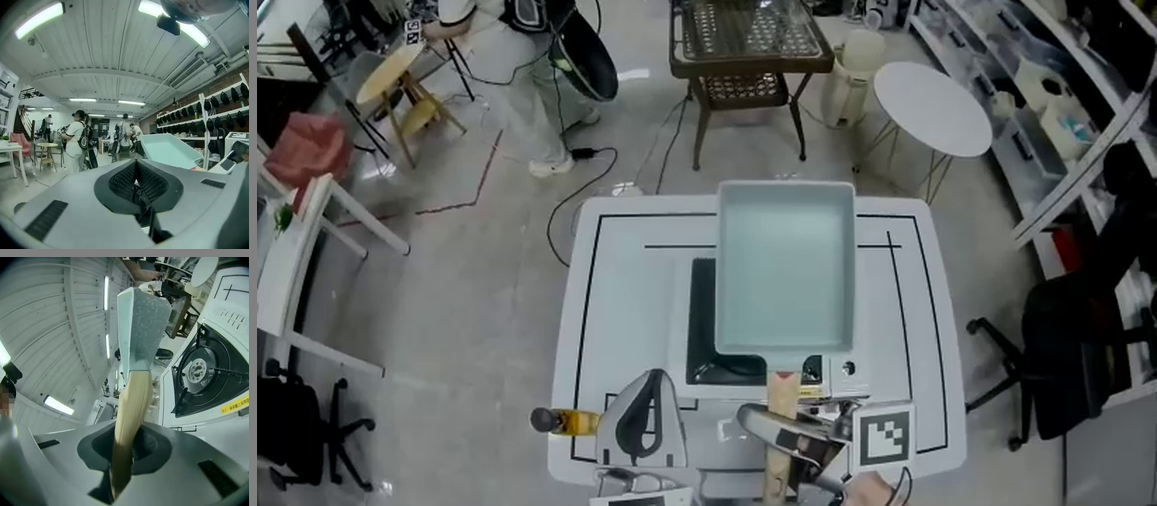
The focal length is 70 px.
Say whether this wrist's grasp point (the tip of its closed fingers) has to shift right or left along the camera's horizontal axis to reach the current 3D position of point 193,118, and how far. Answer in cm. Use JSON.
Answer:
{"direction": "right", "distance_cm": 210.1}

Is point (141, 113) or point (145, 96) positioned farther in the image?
point (141, 113)

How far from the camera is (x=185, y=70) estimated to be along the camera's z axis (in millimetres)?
1315

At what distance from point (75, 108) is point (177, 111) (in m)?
6.204

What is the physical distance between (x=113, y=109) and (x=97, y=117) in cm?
131.4

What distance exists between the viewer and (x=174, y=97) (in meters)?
2.276

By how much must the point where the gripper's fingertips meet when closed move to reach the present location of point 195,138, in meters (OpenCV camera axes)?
(1.740, 0.313, 1.209)

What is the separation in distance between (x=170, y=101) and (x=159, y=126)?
4.761 ft

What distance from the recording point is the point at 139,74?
6.767 ft

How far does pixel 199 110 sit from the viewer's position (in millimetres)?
1189

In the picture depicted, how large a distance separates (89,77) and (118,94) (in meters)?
1.589

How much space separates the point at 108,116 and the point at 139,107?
2415 mm

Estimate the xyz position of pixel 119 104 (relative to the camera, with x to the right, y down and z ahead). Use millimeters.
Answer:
(-316, -1197, 4273)

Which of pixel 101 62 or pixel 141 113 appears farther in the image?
pixel 141 113

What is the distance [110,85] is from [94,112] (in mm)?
3134

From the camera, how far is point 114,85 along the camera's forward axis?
9.203 ft

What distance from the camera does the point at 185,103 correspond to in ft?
7.494

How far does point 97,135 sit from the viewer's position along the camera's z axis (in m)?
5.316

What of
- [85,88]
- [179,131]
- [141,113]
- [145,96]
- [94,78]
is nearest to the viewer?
[179,131]

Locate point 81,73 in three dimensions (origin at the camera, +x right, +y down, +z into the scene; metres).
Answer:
(-1.371, -1.543, 1.856)

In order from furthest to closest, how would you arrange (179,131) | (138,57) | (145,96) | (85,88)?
(145,96) > (85,88) > (179,131) > (138,57)

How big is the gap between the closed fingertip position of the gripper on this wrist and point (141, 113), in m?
5.415

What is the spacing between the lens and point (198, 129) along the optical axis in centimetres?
121.3

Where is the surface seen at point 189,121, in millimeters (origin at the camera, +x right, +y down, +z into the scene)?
(1708, -65, 1498)

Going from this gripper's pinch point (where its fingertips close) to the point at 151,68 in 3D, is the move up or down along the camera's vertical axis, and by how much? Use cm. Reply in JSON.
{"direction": "up", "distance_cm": 177.0}

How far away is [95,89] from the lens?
3.109 meters

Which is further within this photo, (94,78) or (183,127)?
(94,78)
